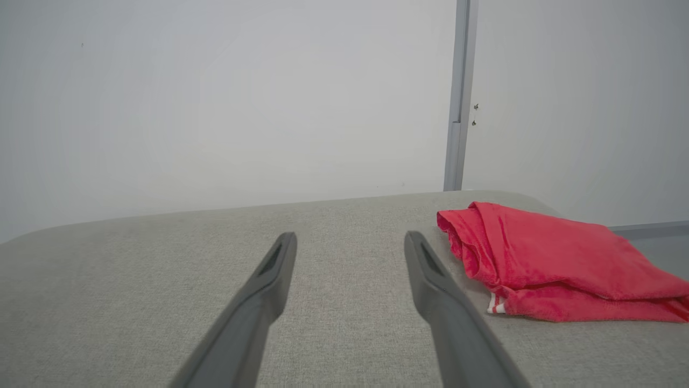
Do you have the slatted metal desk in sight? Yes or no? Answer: No.
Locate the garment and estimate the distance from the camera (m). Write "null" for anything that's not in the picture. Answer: (549, 258), 0.255 meters
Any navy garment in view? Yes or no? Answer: No.
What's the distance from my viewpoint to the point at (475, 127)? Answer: 0.675 meters.
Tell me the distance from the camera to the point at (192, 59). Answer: 0.548 meters.
